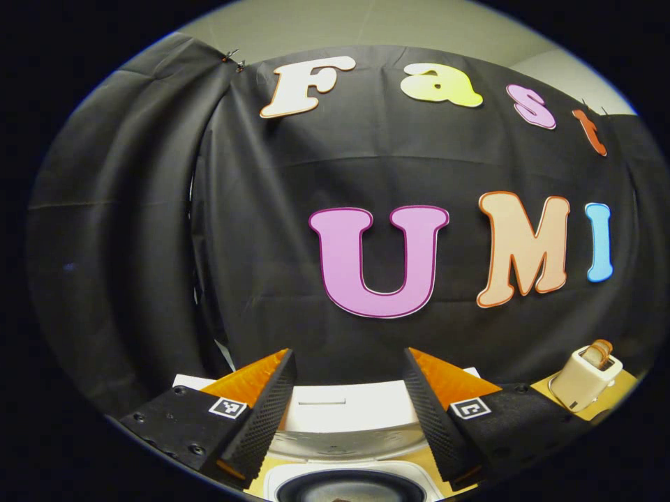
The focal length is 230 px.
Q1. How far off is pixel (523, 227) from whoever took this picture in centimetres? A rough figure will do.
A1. approx. 37 centimeters

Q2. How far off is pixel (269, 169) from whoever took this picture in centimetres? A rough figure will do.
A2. approx. 53 centimeters

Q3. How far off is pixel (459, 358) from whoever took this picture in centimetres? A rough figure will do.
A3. approx. 44 centimeters

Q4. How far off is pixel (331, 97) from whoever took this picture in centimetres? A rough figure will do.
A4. approx. 49 centimeters

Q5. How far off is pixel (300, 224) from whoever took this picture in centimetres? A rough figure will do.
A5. approx. 52 centimeters

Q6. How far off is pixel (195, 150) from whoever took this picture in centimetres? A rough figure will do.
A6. approx. 45 centimeters

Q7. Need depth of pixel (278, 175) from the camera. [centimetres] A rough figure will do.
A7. approx. 53 centimeters

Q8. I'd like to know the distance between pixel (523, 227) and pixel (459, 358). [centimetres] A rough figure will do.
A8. approx. 40 centimeters

